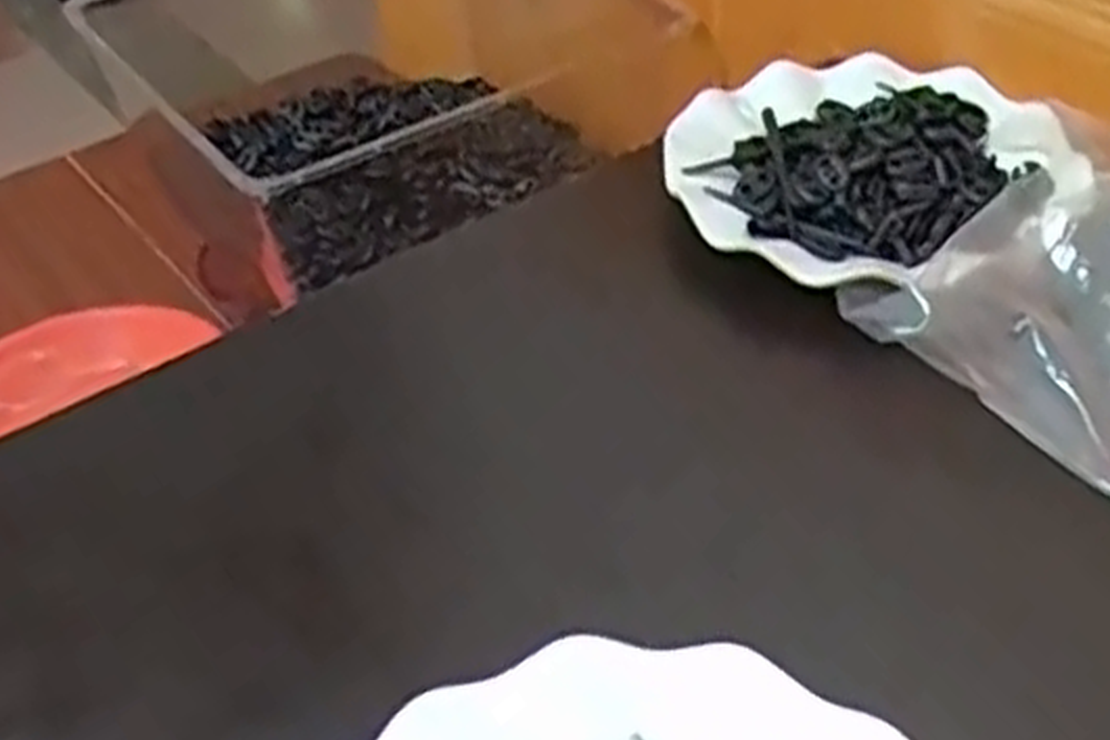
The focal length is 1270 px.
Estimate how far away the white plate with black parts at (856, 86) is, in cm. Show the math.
Endpoints: (663, 179), (1092, 162)
Actual span ≈ 19.7 cm
Span in the image = sqrt((1092 - 663)^2 + (179 - 162)^2) = 429 px
Distance from the camera = focal length * actual span / span in the image = 1270 * 19.7 / 429 = 58.3 cm
